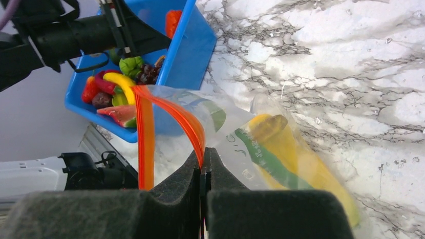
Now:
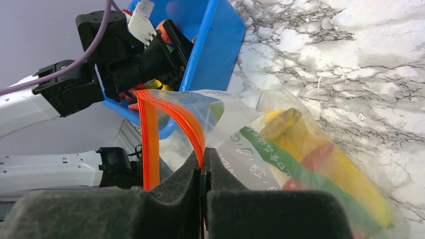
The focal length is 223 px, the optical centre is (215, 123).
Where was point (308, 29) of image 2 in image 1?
[272, 43]
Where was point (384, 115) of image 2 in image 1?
[336, 119]
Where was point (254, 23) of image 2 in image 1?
[224, 35]
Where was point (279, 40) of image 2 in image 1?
[247, 51]
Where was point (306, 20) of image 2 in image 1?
[271, 34]
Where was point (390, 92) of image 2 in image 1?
[340, 99]
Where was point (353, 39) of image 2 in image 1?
[310, 53]
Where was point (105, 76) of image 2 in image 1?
moved
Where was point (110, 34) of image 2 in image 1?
moved
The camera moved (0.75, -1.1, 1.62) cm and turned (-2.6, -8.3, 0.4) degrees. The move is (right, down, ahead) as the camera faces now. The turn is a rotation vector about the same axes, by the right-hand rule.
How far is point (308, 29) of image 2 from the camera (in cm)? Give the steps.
In image 1: (272, 43)
Lens distortion: small
Without the rotation = (272, 43) rotated by (2.6, 8.3, -0.4) degrees = (309, 26)
Disparity in y = 26 - 29 = -3 px, too small to triangulate
Depth by eye ~ 37.1 cm
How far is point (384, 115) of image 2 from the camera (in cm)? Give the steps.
In image 1: (336, 119)
Lens distortion: small
Without the rotation = (336, 119) rotated by (2.6, 8.3, -0.4) degrees = (382, 107)
Disparity in y = 107 - 115 = -8 px, too small to triangulate
Depth by eye ~ 27.6 cm
